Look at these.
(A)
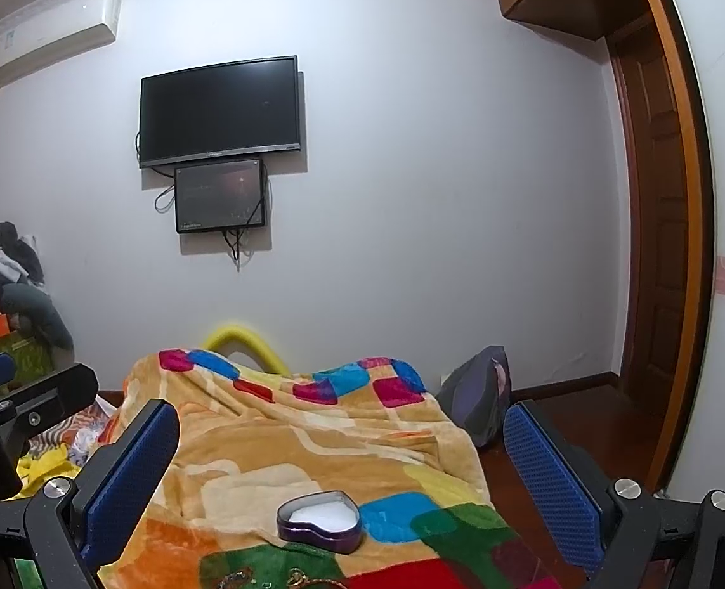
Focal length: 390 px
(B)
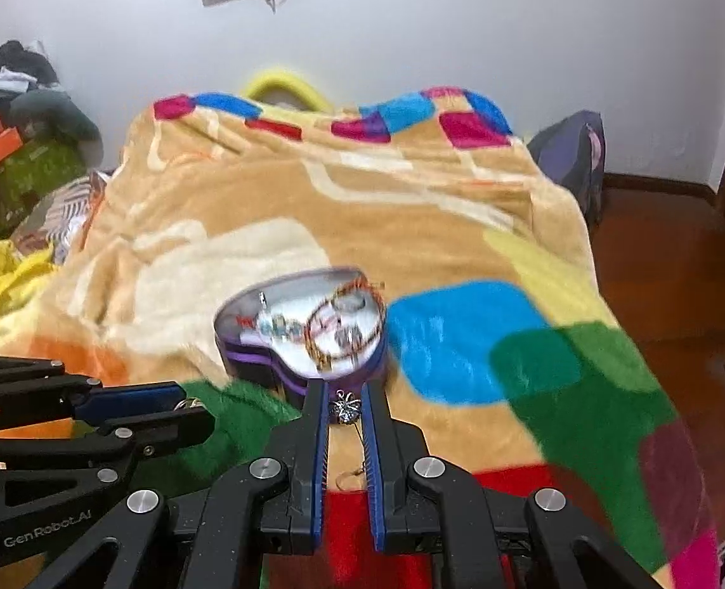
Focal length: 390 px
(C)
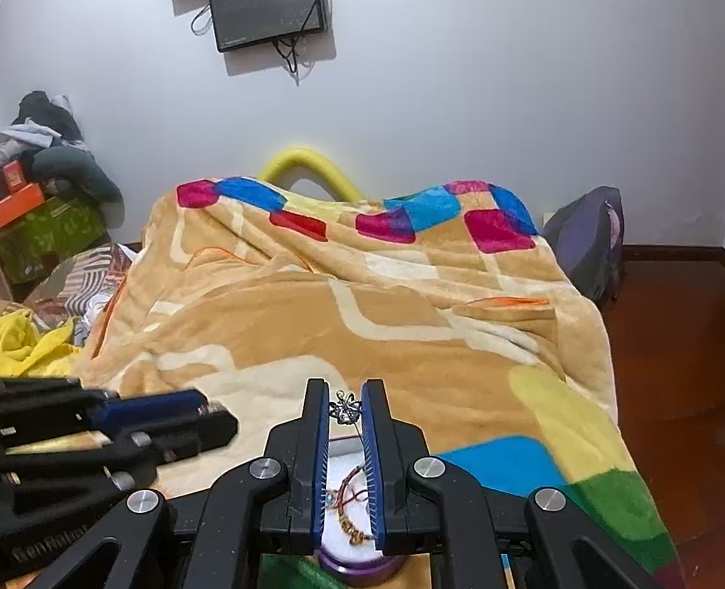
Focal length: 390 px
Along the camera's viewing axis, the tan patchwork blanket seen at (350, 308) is 0.40 metres out.
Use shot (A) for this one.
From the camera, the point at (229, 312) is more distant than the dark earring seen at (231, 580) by 1.36 metres.
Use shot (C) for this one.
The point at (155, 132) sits 1.38 metres from the camera.
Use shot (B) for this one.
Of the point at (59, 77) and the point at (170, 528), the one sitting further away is the point at (59, 77).
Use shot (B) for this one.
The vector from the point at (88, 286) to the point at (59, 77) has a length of 1.75 metres.
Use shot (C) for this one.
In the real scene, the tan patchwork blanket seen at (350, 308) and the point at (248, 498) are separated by 0.33 metres, point to point.
